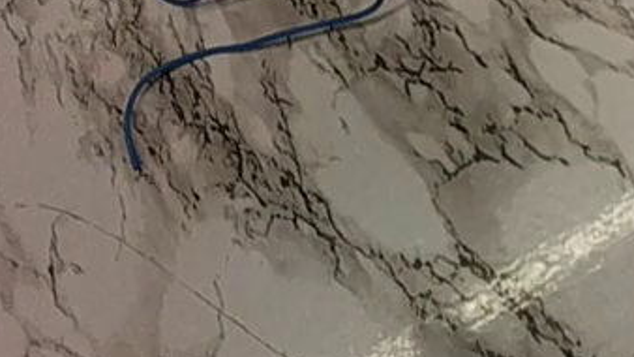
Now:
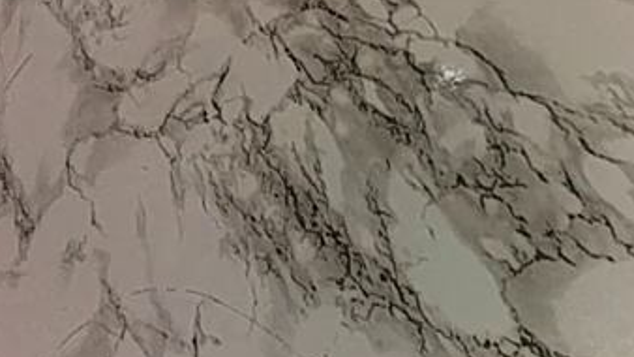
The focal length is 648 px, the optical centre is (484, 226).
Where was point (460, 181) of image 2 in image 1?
[379, 63]
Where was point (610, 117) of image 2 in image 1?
out of view
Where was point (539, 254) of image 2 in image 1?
[478, 154]
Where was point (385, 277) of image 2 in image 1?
[287, 181]
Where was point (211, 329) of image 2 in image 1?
[70, 254]
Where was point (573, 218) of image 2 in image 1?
[518, 112]
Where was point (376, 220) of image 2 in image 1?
[274, 110]
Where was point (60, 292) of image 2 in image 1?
out of view
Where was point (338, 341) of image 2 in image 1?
[230, 263]
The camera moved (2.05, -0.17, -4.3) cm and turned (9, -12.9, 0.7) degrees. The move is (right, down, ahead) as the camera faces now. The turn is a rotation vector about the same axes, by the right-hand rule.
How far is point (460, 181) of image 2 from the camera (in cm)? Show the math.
In image 1: (379, 63)
Lens distortion: small
With the camera's turn undone = (379, 63) rotated by (-9, 12.9, -0.7) degrees = (526, 170)
Parallax in x = 526 − 460 = 66 px
Pixels from centre = 526 − 484 = 42 px
Depth = (focal length × move right − pixels from centre × move ahead) ÷ parallax = (648 × 2.05 − 42 × (-4.3)) ÷ 66 = (1328.4 − (-180.6)) ÷ 66 = 1509 ÷ 66 = 22.9 cm
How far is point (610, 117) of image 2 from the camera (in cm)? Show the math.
In image 1: out of view, so can't triangulate
Estimated depth ≈ 23.6 cm
